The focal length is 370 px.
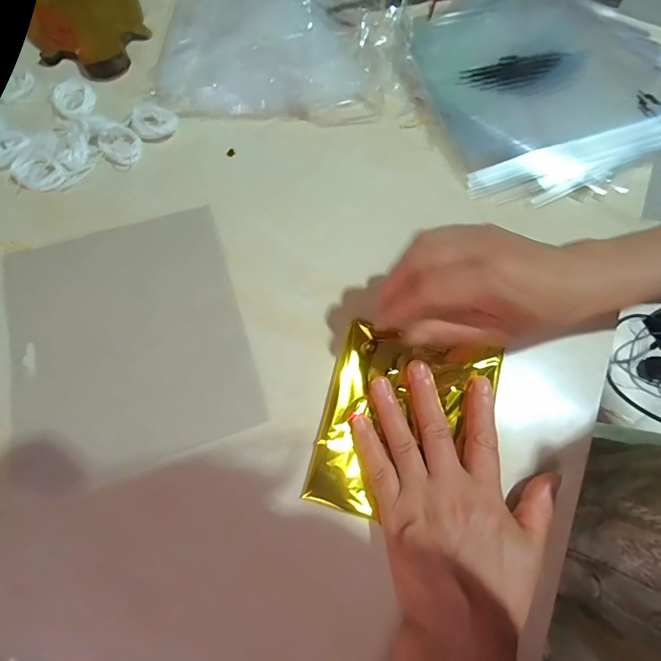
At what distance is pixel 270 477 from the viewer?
25.2 cm

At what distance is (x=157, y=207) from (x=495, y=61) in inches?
14.28

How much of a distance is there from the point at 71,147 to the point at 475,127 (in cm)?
37.0

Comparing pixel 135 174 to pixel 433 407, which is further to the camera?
pixel 135 174

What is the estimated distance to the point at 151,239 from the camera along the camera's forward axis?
30.9cm

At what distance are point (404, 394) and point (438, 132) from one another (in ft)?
0.847

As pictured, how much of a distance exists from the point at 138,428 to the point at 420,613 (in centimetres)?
21.1

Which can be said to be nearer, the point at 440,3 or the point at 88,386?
the point at 88,386

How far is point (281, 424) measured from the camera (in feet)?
0.864

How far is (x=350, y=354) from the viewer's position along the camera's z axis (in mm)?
280

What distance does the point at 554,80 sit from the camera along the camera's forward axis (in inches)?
14.66

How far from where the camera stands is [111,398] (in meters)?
0.267

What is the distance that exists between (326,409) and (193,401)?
98 millimetres

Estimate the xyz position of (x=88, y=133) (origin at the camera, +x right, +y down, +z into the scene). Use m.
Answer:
(-0.214, -0.173, 0.326)

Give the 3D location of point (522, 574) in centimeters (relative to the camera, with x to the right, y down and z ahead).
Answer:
(11.0, 14.1, 21.3)

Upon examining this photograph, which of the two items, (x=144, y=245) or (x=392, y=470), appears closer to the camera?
(x=392, y=470)

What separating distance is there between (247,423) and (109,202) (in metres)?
0.223

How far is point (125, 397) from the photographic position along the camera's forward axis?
269 millimetres

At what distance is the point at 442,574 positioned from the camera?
0.666ft

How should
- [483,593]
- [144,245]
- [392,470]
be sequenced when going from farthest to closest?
[144,245] → [392,470] → [483,593]

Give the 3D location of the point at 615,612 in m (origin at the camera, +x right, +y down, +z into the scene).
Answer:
(0.167, 0.166, 0.217)

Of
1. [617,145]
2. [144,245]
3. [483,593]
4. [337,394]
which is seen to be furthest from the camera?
[617,145]

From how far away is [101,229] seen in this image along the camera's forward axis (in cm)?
30.6
